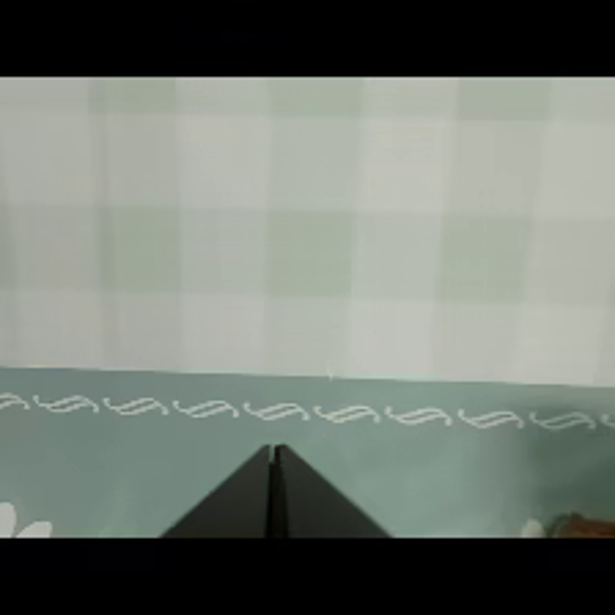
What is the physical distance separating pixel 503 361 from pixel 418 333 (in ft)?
0.156

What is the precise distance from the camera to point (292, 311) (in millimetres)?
319

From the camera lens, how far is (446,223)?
0.301m

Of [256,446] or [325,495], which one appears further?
[256,446]

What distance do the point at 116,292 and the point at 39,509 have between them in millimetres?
137

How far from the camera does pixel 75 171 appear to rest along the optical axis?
0.980 ft

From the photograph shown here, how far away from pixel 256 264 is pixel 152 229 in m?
0.054

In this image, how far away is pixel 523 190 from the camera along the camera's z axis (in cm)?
29.7

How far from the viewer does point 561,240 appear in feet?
0.996

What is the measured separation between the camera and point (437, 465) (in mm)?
343

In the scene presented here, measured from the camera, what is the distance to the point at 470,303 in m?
0.312

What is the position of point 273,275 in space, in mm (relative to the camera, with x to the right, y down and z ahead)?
(3, -33, 313)

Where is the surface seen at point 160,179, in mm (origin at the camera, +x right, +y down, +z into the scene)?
(-51, -77, 299)

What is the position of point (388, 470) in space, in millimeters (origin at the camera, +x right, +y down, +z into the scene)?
(65, 69, 337)

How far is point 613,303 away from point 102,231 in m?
0.254

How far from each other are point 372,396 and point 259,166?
0.131 m

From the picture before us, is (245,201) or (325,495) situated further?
(245,201)

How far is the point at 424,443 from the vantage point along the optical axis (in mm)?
339

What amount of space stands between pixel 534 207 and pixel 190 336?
178mm

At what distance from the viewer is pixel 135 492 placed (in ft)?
1.157
